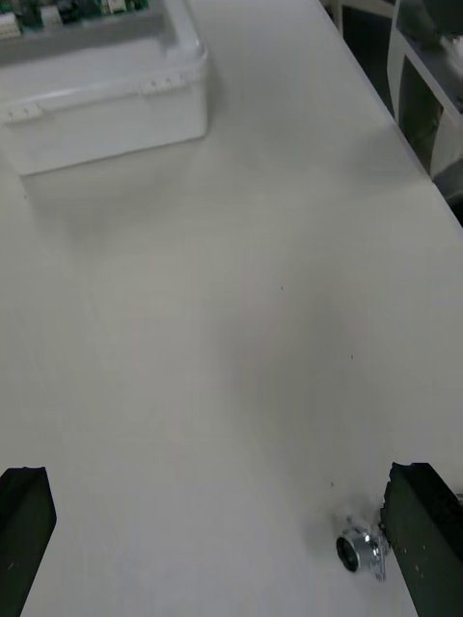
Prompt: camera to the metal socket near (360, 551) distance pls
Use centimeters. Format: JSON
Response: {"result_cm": 27.0}

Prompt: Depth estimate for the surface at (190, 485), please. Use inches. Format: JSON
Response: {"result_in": 12.3}

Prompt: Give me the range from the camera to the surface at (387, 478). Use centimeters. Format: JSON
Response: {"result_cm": 31.1}

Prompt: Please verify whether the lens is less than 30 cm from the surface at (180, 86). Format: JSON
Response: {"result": false}

